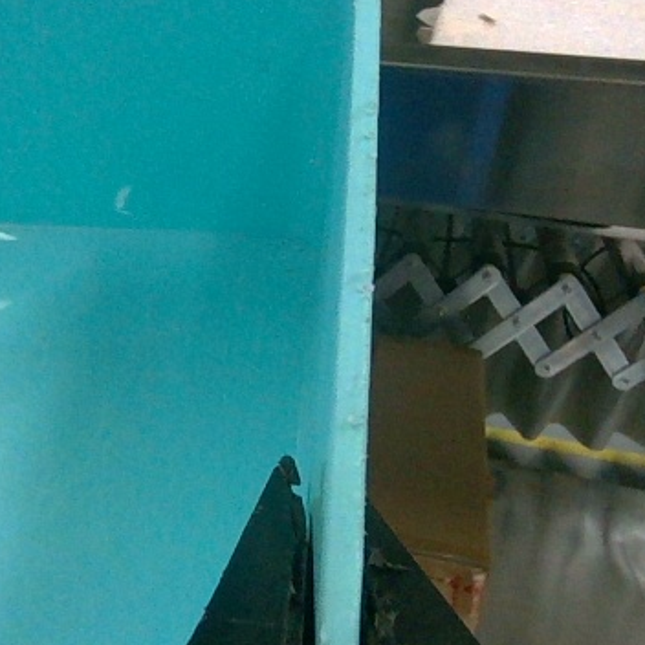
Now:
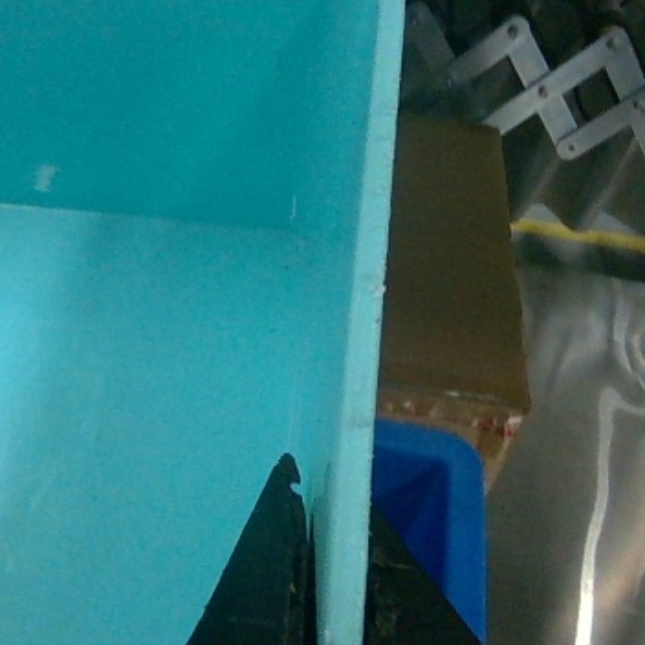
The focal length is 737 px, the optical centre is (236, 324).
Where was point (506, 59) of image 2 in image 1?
[485, 297]
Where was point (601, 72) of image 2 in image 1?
[563, 308]
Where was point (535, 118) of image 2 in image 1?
[515, 343]
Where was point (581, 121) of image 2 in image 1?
[553, 347]
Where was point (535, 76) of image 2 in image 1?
[510, 310]
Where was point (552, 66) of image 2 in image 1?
[523, 303]
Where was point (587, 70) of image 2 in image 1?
[551, 307]
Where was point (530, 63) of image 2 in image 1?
[505, 300]
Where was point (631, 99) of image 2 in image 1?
[590, 330]
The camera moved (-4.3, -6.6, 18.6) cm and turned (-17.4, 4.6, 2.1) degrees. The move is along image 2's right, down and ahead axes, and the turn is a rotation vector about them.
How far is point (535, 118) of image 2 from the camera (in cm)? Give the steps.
Match in image 1: (515, 343)
Lens distortion: small
Corrected for the turn = (515, 343) rotated by (17.4, -4.6, -2.1) degrees = (455, 107)
Shift in x = 455 − 535 = -80 px
Pixels from centre = 455 − 236 = 219 px
Depth = (focal length × move right − pixels from centre × move ahead) ÷ shift = (737 × (-4.3) − 219 × 18.6) ÷ (-80) = (-3169.1 − 4073.4) ÷ (-80) = -7242.5 ÷ (-80) = 90.5 cm
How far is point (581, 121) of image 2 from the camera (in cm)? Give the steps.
Match in image 1: (553, 347)
Lens distortion: small
Corrected for the turn = (553, 347) rotated by (17.4, -4.6, -2.1) degrees = (492, 110)
Shift in x = 492 − 581 = -89 px
Pixels from centre = 492 − 236 = 256 px
Depth = (focal length × move right − pixels from centre × move ahead) ÷ shift = (737 × (-4.3) − 256 × 18.6) ÷ (-89) = (-3169.1 − 4761.6) ÷ (-89) = -7930.7 ÷ (-89) = 89.1 cm
